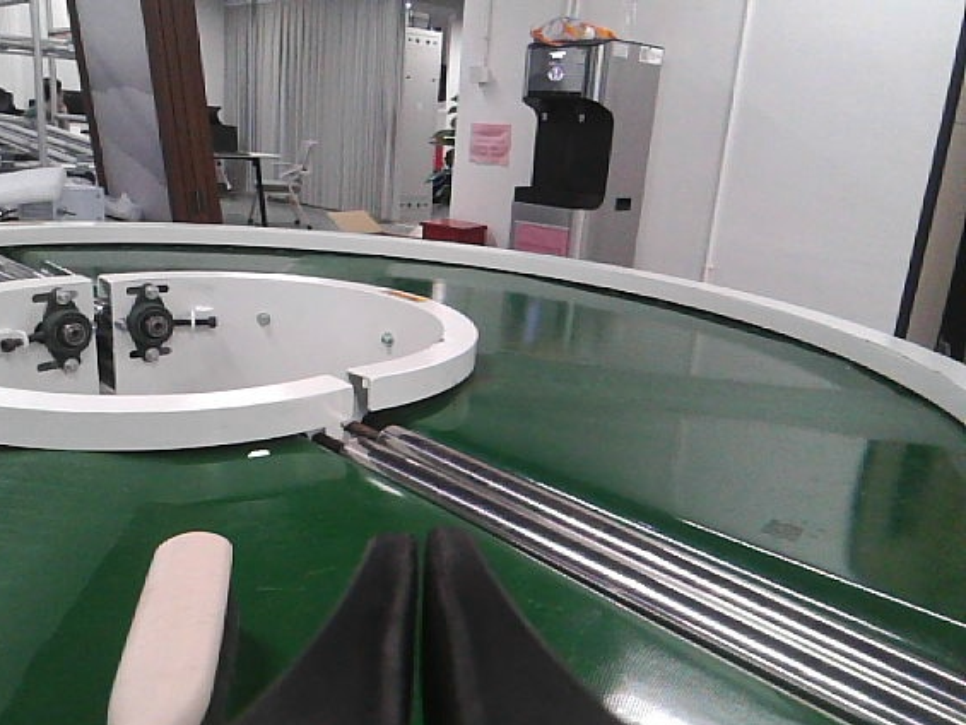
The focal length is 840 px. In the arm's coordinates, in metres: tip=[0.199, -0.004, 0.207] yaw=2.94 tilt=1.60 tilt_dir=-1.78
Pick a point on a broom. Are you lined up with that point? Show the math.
Broom: at (171, 657)
Where the gripper would land if it went straight down: below the picture
Error right in the picture ≈ -0.084 m
Error up in the picture ≈ 0.172 m
Picture right, in the arm's axes = (cos(yaw), sin(yaw)) = (cos(2.94), sin(2.94)) = (-0.980, 0.200)
Picture up, in the arm's axes = (-sin(yaw), cos(yaw)) = (-0.200, -0.980)
Move = error right × picture right + error up × picture up = -0.084 × (-0.980, 0.200) + 0.172 × (-0.200, -0.980) = (0.048, -0.185) m
Target = tip + move = (0.199, -0.004) + (0.048, -0.185) = (0.247, -0.189) m
Length of the move = √(0.048² + (-0.185)²) = 0.191 m
Lined up (within 0.02 m)? 0.191 ≥ 0.02, so no
